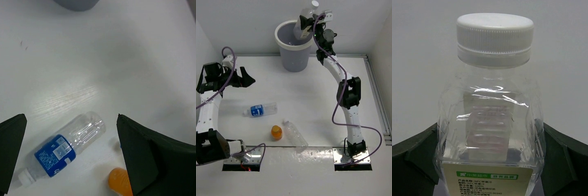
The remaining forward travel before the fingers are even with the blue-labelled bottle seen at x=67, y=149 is 0.05 m.
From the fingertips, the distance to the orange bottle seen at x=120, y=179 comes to 0.30 m.
